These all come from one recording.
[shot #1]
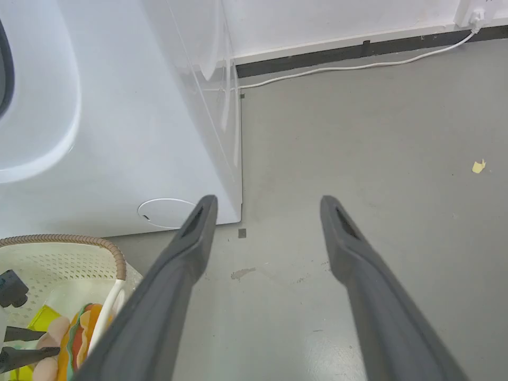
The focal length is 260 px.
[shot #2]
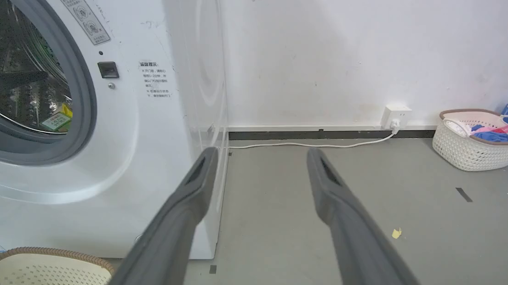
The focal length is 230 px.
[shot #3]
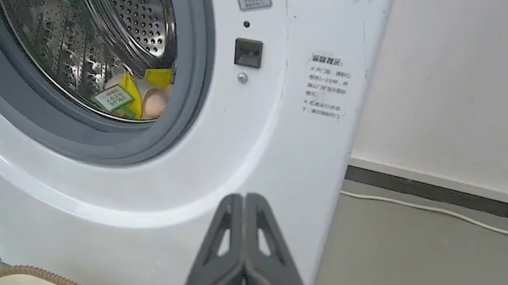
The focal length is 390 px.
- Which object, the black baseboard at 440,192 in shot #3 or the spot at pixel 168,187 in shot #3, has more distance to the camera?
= black baseboard at 440,192 in shot #3
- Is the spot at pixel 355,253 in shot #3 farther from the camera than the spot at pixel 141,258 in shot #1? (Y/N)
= Y
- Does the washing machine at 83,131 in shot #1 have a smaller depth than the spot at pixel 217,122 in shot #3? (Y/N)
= Y
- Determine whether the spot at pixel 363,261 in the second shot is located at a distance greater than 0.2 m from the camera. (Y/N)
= N
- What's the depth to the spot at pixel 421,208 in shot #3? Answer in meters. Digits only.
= 0.893
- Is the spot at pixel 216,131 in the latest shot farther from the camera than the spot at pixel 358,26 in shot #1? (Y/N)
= N
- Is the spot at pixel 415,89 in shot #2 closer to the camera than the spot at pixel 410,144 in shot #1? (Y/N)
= N
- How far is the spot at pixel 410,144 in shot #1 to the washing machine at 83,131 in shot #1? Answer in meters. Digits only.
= 0.626
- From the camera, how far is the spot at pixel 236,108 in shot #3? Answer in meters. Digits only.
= 0.351
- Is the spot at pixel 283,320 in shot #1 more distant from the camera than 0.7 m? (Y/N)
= N
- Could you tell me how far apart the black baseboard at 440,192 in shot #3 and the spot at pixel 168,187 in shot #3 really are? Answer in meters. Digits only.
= 0.702
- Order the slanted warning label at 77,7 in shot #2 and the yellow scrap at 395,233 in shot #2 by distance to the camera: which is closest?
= slanted warning label
